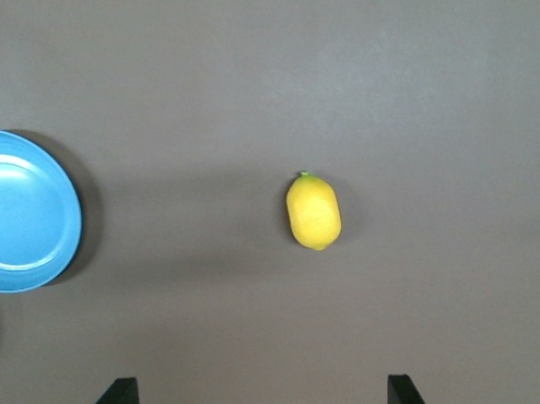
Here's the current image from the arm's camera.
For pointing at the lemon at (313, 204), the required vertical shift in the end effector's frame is up.
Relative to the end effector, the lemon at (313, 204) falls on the right.
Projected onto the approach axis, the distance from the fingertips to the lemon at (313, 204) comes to 0.32 m.
